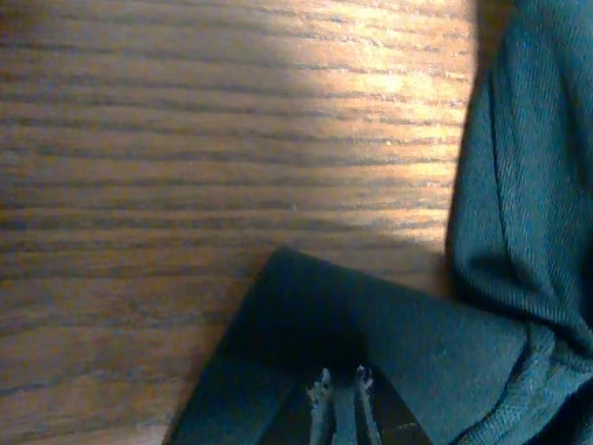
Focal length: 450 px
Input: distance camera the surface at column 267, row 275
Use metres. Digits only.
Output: 0.108
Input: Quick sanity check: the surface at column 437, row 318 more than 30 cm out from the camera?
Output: no
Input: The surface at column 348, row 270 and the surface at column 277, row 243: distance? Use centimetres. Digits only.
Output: 1.9
